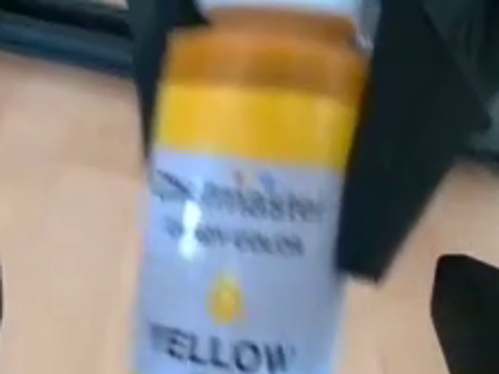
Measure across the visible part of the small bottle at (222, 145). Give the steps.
Physical span ≈ 3.1 cm
Edge pixels: (153, 138), (348, 159)
Span in pixels = sqrt((348 - 153)^2 + (159 - 138)^2) = 196 px
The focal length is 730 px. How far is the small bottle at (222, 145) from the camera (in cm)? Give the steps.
Depth = focal length * physical span / span in pixels = 730 * 3.1 / 196 = 11.5 cm
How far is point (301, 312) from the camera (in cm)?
10.9
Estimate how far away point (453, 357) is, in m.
0.101
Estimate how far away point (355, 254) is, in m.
0.110
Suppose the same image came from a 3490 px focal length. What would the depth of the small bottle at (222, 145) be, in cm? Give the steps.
Depth = focal length * physical span / span in pixels = 3490 * 3.1 / 196 = 55.2 cm
